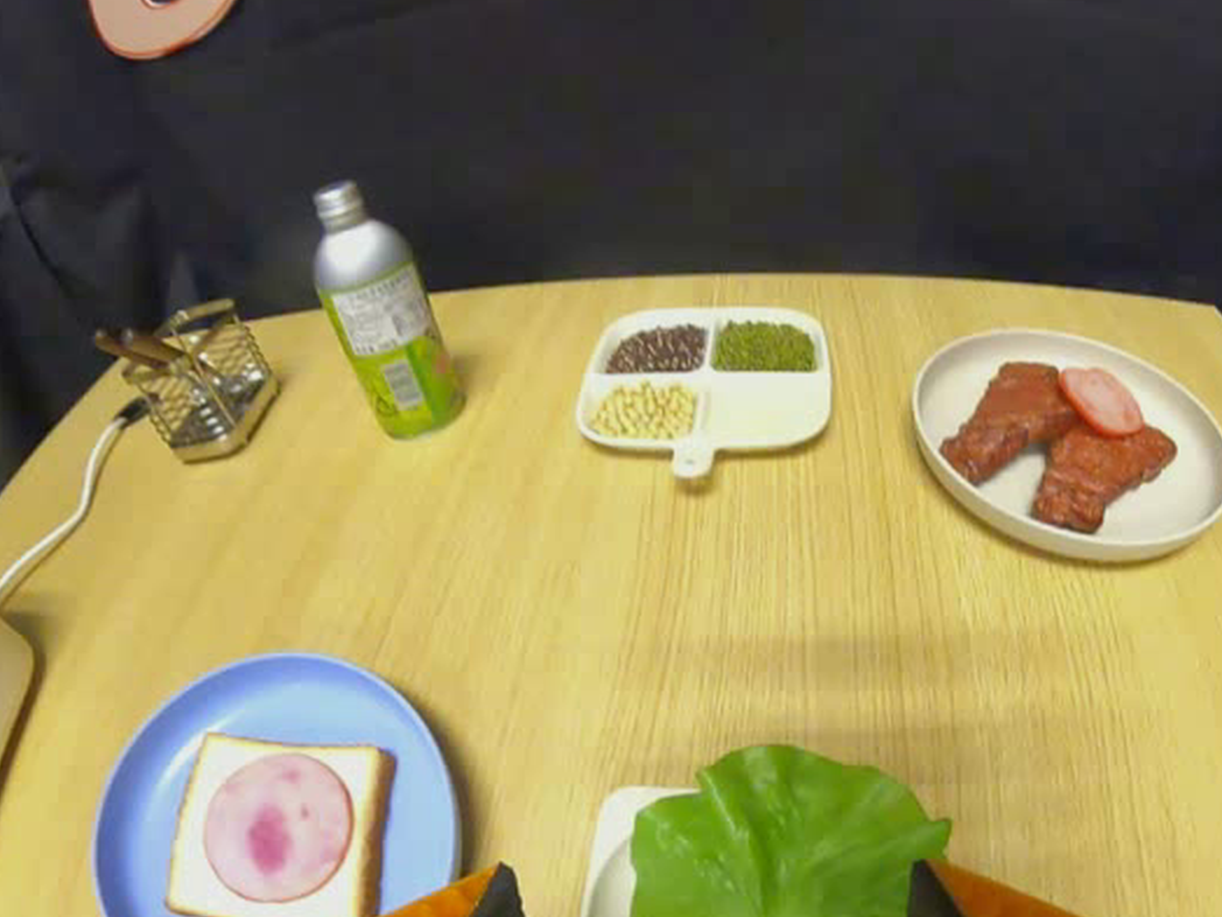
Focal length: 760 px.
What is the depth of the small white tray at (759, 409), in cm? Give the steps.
Physical span ≈ 16.5 cm
Edge pixels: (573, 397), (830, 389)
Span in the image = √((830 − 573)² + (397 − 389)²) = 257 px
Distance = focal length × physical span ÷ span in the image = 760 × 16.5 ÷ 257 = 48.8 cm
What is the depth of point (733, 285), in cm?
60.3
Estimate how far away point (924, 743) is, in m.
0.316
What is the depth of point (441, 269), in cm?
71.0
